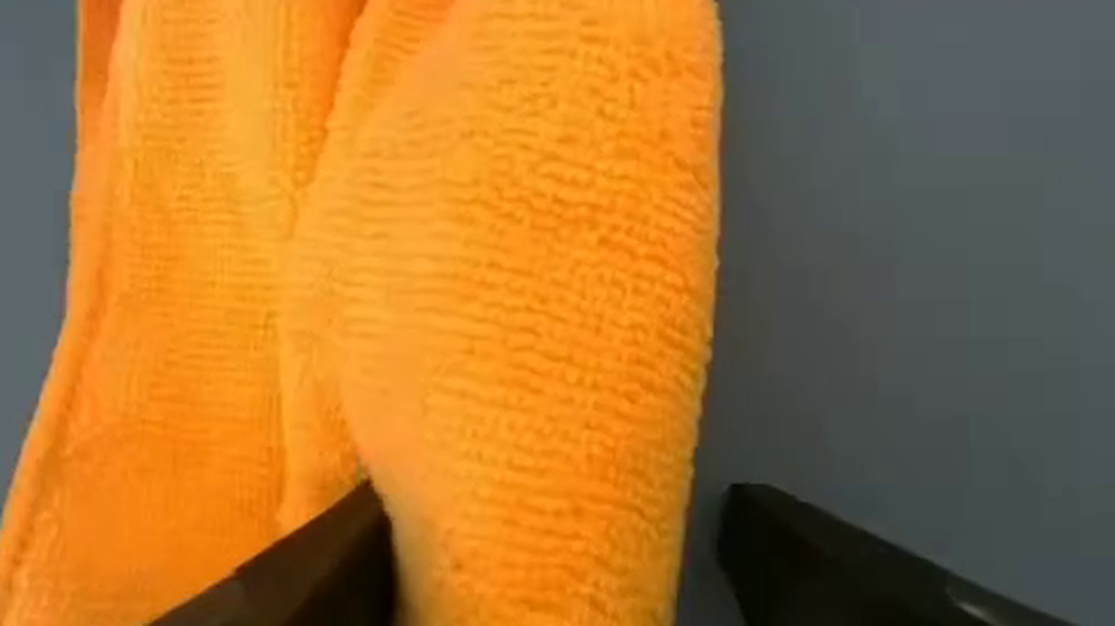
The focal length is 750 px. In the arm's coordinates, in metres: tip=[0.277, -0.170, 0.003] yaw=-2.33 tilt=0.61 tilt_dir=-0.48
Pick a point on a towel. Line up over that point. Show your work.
Towel: pixel (540, 363)
Spot straight below the gripper: (568, 519)
Offset right in the picture ≈ 0.000 m
Offset up in the picture ≈ 0.017 m
Picture right, in the arm's axes = (cos(yaw), sin(yaw)) = (cos(-2.33), sin(-2.33)) = (-0.688, -0.725)
Picture up, in the arm's axes = (-sin(yaw), cos(yaw)) = (0.725, -0.688)
Move = offset right × picture right + offset up × picture up = 0.000 × (-0.688, -0.725) + 0.017 × (0.725, -0.688) = (0.012, -0.012) m
New position = tip + move = (0.277, -0.170) + (0.012, -0.012) = (0.289, -0.182) m
Distance to move = √(0.012² + (-0.012)²) = 0.017 m
Lined up to begin with (within 0.02 m)? 0.017 < 0.02, so yes
